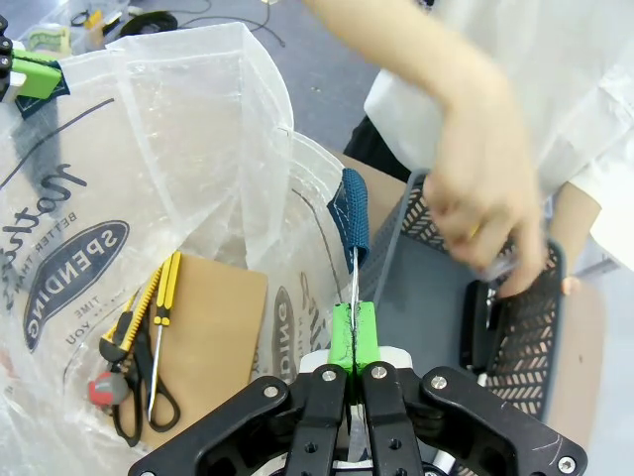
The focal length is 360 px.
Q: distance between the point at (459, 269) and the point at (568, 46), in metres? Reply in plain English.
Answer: In the real scene, the point at (459, 269) and the point at (568, 46) are separated by 0.360 metres, point to point.
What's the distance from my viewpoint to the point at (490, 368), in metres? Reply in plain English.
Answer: The point at (490, 368) sits 0.462 metres from the camera.
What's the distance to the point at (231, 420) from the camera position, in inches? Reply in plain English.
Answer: Looking through the camera, the point at (231, 420) is about 3.4 inches away.
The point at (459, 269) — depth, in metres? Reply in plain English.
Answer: From the lens, the point at (459, 269) is about 0.524 metres away.
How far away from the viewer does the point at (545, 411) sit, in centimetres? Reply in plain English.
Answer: The depth of the point at (545, 411) is 35.5 centimetres.
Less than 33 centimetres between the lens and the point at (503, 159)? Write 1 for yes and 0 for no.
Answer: 1
